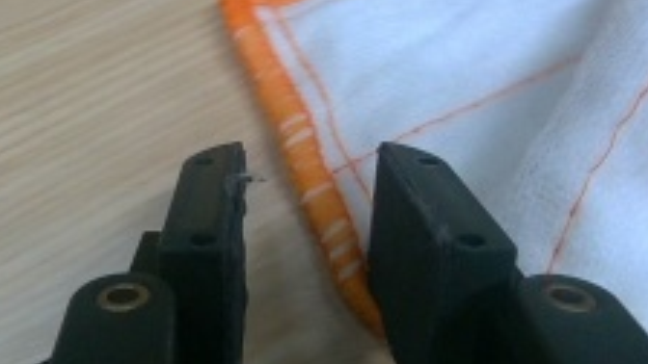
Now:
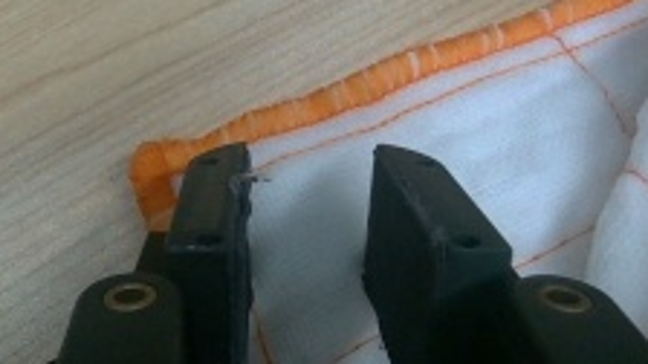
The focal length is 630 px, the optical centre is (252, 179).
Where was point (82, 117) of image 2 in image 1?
out of view
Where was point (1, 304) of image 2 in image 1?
[76, 101]
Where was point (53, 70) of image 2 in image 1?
out of view
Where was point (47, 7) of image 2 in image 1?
out of view
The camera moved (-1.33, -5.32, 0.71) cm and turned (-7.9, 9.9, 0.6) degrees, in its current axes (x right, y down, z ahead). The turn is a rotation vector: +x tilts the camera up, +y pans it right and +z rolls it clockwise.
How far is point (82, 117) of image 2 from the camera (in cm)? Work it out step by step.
Same point in image 1: out of view, so can't triangulate
Depth by eye ≈ 12.0 cm
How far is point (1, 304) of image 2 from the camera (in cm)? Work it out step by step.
Same point in image 1: (76, 101)
Lens distortion: small
Without the rotation = (76, 101) rotated by (7.9, -9.9, -0.6) degrees = (-57, 5)
Disparity in y = 5 − 304 = -299 px
Pixels from centre = 5 − 179 = -174 px
Depth = (focal length × move down − pixels from centre × move ahead) ÷ disparity = (630 × (-5.32) − (-174) × 0.71) ÷ (-299) = (-3351.6 − (-123.54)) ÷ (-299) = -3228.06 ÷ (-299) = 10.8 cm
